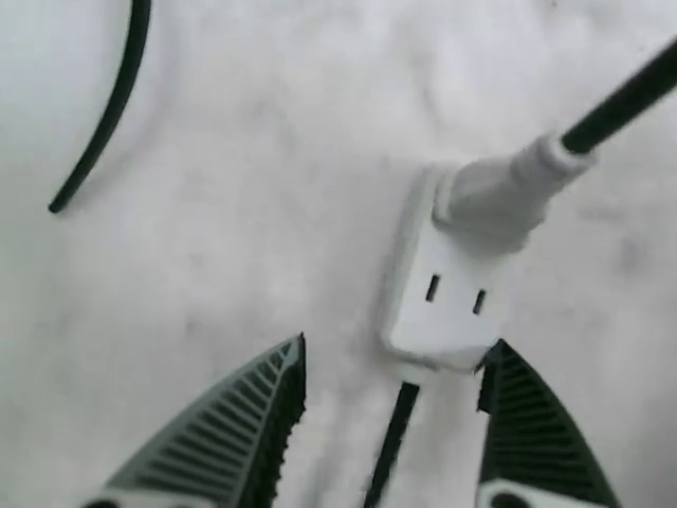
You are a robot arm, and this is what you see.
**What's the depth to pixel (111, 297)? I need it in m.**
Maybe 0.134 meters.

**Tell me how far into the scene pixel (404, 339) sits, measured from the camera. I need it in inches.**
It's 4.2 inches away.

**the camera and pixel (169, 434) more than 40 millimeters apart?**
Yes

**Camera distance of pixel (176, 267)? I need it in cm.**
Looks like 13.0 centimeters.

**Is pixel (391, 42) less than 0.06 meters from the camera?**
No

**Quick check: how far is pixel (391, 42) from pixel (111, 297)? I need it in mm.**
I'd say 99 millimeters.

